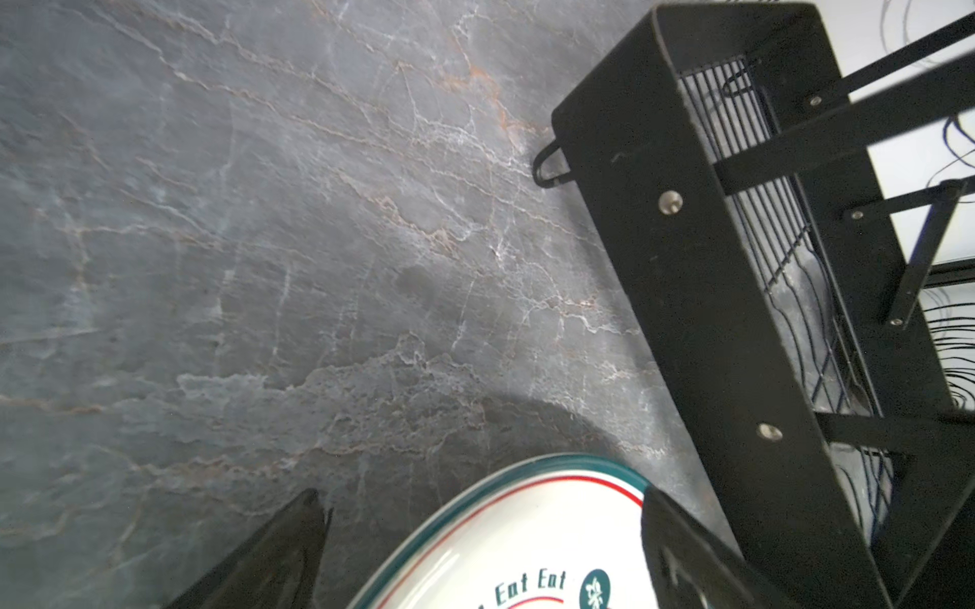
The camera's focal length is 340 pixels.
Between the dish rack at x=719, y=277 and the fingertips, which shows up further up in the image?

The dish rack at x=719, y=277.

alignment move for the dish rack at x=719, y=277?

8.8 centimeters right; 4.1 centimeters up.

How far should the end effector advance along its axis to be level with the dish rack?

5.5 centimeters.

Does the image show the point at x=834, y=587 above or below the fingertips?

Below.

